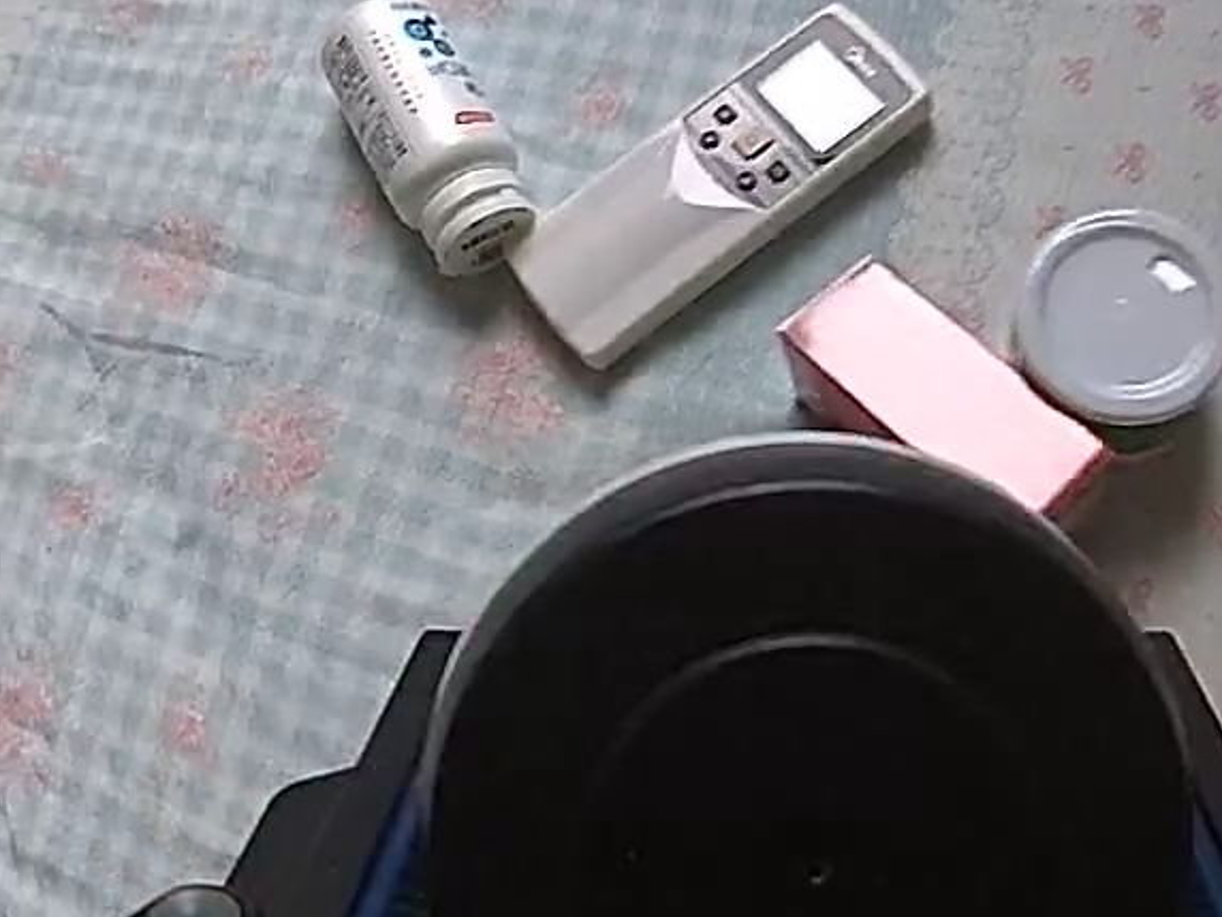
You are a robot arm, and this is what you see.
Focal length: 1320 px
Question: Would a gripper entering from the right border of the photo reach the white bottle near (413, 101) sooner than one entering from the left border? Format: JSON
Answer: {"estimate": "no"}

Question: Suppose the image is cut down the middle and the two halves trade places. Would the white bottle near (413, 101) then sit in the left-hand half? Format: JSON
Answer: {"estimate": "no"}

